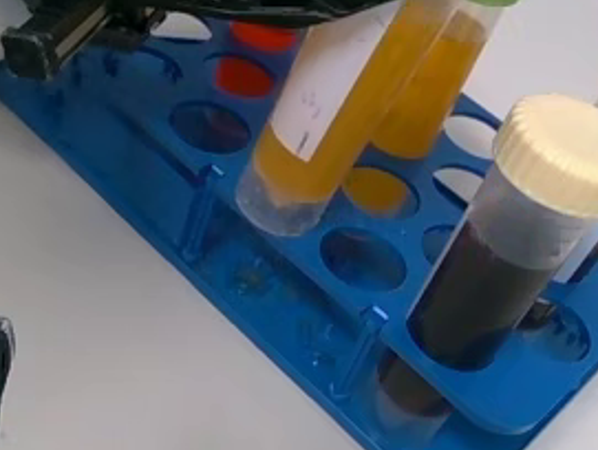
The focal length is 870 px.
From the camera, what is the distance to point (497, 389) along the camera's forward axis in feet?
0.846

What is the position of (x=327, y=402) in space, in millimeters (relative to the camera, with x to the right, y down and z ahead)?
(8, 57, 278)

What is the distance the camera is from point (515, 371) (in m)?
0.265

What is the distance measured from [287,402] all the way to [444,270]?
7.0 cm

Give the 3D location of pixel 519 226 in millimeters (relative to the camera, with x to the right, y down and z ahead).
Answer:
(55, 0, 226)

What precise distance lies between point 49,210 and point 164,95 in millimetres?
58

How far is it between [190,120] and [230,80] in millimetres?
32

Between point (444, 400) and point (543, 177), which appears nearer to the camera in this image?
point (543, 177)

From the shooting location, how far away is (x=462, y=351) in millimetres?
253

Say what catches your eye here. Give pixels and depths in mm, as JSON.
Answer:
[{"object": "yellow tube", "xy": [367, 36], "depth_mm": 234}, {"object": "blue rack", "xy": [201, 159], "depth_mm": 279}]

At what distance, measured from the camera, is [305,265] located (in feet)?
0.870

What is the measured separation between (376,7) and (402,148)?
10.7 cm

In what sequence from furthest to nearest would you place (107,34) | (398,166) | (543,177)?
(398,166)
(107,34)
(543,177)

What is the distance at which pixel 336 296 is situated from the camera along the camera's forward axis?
26.0 cm

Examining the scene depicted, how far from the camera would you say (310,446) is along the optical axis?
0.880 feet

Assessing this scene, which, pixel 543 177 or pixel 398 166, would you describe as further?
pixel 398 166

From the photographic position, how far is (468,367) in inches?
10.13

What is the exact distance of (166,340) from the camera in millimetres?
281
